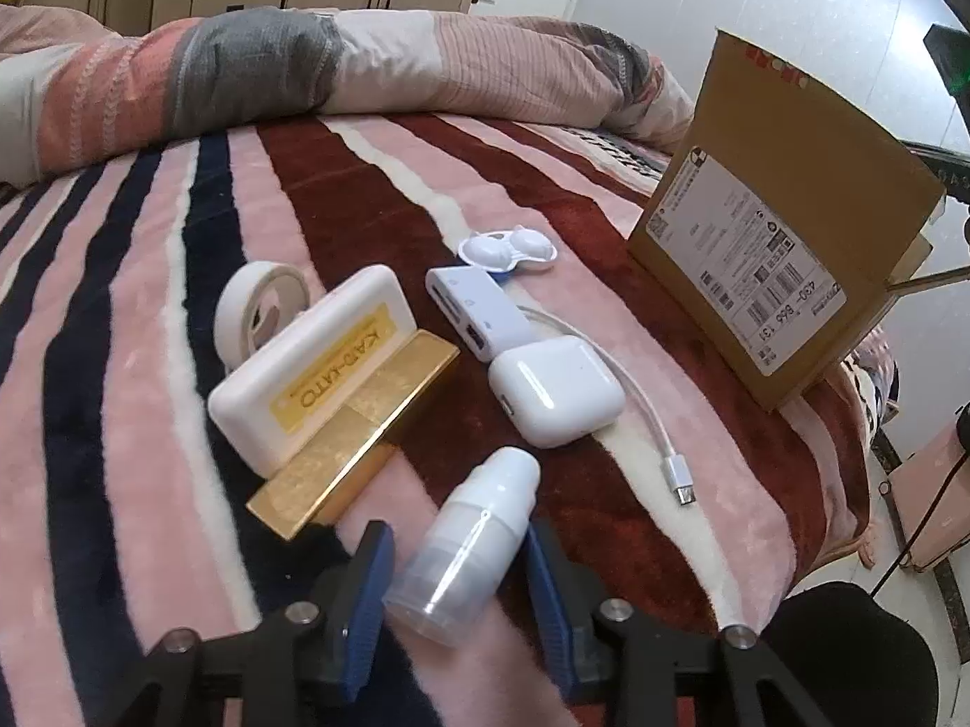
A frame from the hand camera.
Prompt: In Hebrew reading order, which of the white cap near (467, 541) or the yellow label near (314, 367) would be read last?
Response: The yellow label

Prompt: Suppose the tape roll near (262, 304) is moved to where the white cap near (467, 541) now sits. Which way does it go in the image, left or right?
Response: Right

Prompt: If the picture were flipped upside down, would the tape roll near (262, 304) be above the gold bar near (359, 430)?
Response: No

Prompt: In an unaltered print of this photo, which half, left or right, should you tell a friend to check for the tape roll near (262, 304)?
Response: Left

